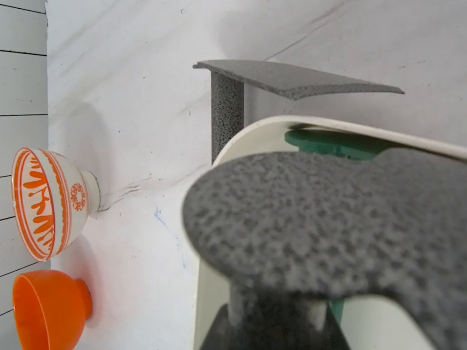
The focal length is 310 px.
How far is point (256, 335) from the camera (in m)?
0.063
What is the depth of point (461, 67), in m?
0.151
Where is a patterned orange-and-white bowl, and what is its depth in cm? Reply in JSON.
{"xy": [56, 195], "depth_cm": 30.0}
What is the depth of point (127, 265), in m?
0.341
